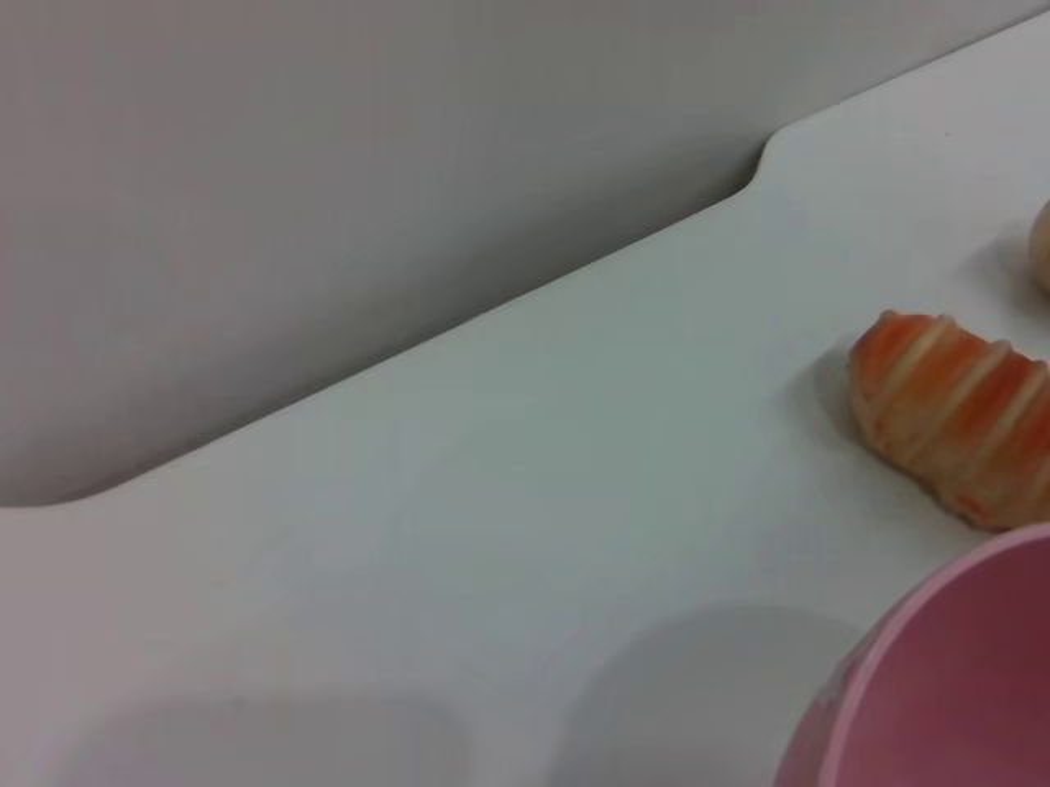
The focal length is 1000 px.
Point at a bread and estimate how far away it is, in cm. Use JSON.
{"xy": [960, 418], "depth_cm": 33.3}
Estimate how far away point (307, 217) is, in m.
0.336
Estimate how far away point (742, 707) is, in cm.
29.9
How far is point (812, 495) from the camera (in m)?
0.352
